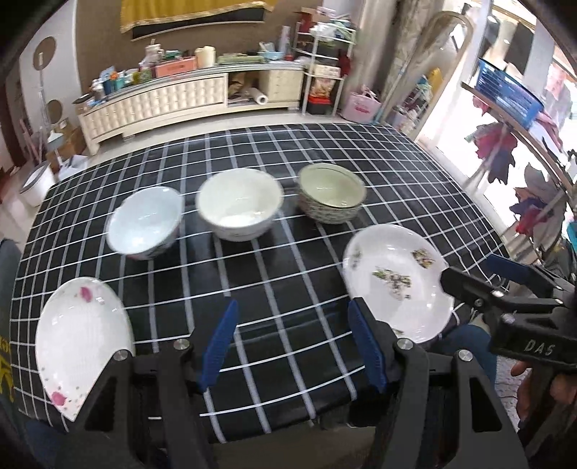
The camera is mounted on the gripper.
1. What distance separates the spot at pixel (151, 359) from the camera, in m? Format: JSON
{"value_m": 0.064}
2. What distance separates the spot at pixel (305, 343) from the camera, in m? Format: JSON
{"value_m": 0.218}
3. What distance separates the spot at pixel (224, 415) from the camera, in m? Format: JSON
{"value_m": 0.159}
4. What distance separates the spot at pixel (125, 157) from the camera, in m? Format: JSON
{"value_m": 0.372}
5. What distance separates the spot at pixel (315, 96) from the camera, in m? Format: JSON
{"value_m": 1.411}
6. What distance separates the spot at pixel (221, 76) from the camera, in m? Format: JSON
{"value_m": 1.086}
